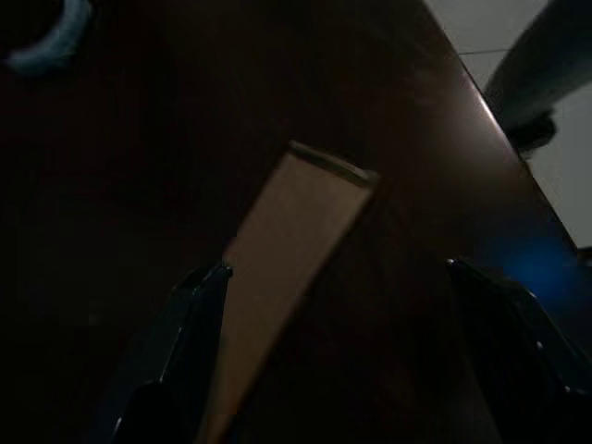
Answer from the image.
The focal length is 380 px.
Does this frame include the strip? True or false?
True.

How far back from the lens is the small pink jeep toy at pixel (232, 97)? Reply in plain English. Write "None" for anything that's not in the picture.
None

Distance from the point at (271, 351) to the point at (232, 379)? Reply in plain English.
Just about 0.017m.

